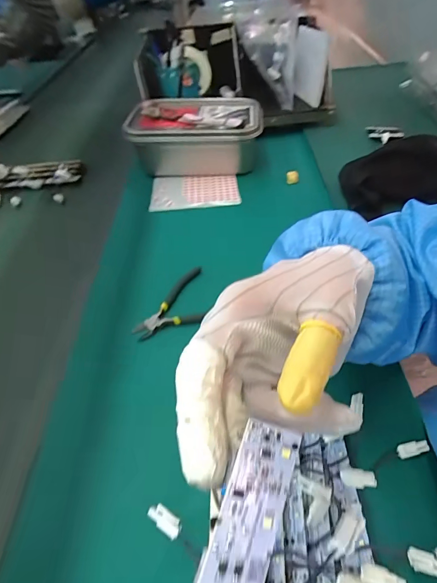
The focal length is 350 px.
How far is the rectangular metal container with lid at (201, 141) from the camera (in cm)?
67.7
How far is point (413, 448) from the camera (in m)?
0.31
